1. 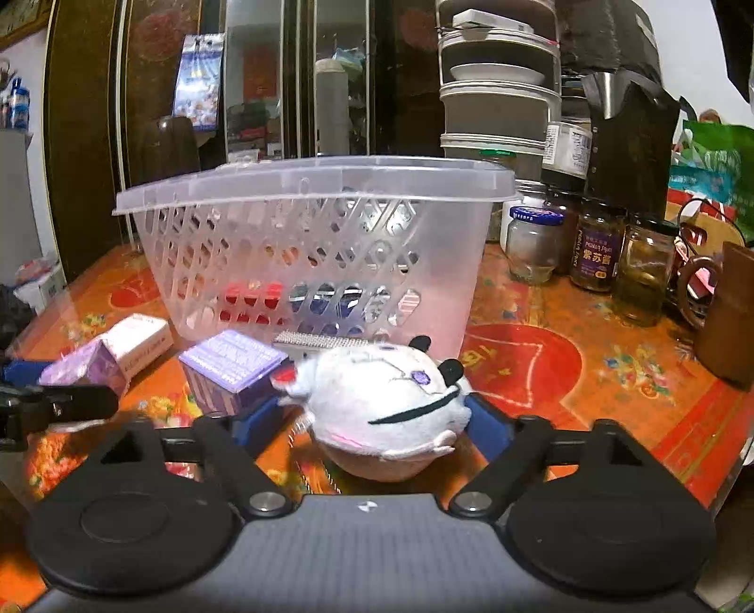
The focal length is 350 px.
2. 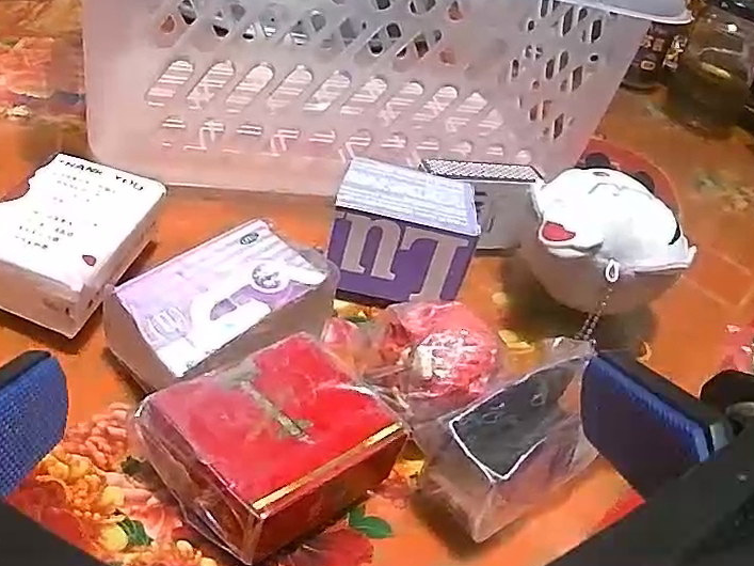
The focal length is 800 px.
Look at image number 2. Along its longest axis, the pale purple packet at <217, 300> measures 7.4 cm.
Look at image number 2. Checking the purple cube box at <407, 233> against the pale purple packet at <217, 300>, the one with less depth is the pale purple packet.
